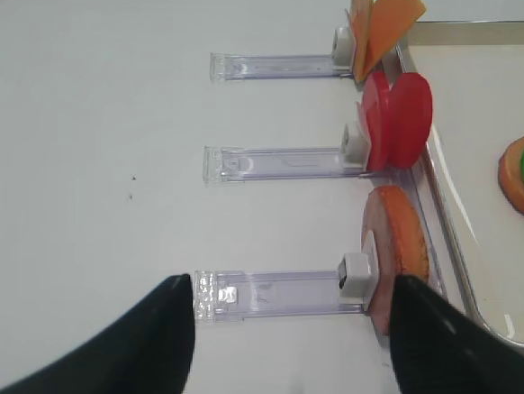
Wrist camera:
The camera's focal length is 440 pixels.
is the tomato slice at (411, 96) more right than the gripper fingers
yes
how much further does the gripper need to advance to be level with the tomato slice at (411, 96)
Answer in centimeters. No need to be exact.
Projected onto the approach axis, the distance from the fingertips to the tomato slice at (411, 96) comes to 25 centimeters.
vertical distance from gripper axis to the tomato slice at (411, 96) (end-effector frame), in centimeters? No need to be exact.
Measured in the wrist cam image, the tomato slice at (411, 96)'s vertical distance from the end effector's aim line is 1 centimeter up.
